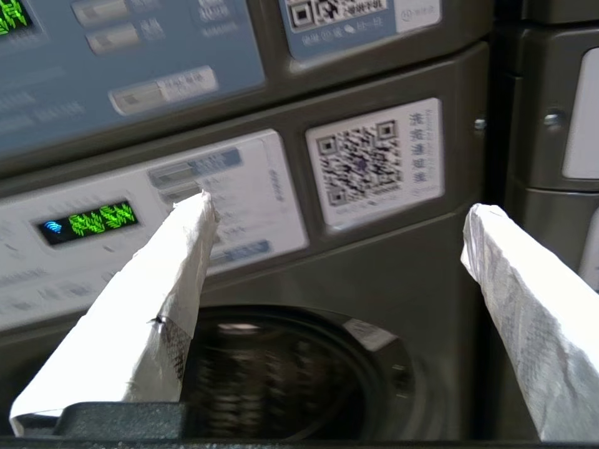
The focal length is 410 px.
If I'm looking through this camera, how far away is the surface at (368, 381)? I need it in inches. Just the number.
21.2
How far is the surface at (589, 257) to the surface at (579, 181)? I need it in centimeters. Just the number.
7.5
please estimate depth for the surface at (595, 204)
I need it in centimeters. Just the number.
35.0
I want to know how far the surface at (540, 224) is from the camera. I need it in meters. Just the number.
0.378
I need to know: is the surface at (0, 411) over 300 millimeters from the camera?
Yes.
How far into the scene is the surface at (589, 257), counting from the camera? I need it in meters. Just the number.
0.374
